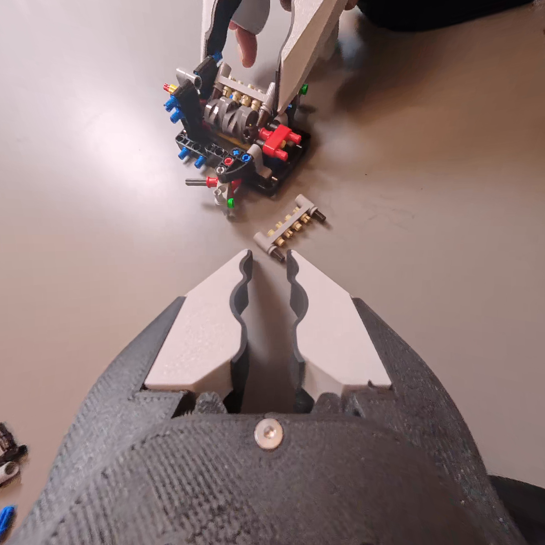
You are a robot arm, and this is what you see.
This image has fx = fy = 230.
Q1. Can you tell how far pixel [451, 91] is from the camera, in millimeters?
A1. 193

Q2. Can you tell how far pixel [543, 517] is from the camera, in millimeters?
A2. 103

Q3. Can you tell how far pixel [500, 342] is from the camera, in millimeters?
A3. 139

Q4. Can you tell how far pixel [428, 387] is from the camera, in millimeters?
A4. 63

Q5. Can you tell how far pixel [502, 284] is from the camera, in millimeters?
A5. 149

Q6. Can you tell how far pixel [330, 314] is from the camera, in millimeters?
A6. 87

